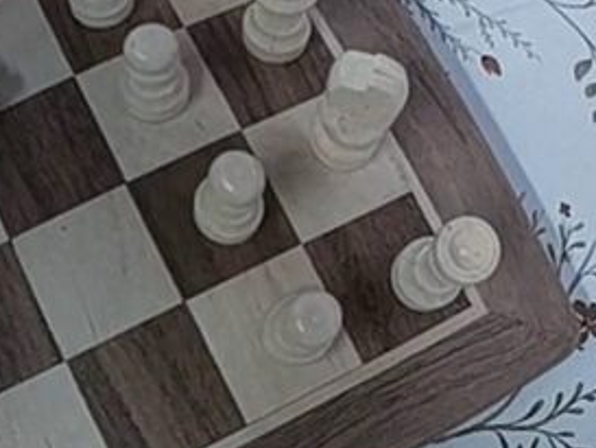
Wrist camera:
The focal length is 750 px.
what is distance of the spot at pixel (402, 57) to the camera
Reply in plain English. It's roughly 18.5 cm from the lens.
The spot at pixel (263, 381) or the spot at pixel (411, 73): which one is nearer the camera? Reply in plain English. the spot at pixel (263, 381)
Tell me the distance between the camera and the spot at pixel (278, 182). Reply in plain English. About 17.2 cm.
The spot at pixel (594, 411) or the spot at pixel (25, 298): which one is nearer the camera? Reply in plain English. The spot at pixel (25, 298), by the look of it.
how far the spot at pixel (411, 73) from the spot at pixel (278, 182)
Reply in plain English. I get 4.6 cm.
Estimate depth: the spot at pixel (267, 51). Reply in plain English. Roughly 17.5 cm from the viewpoint.
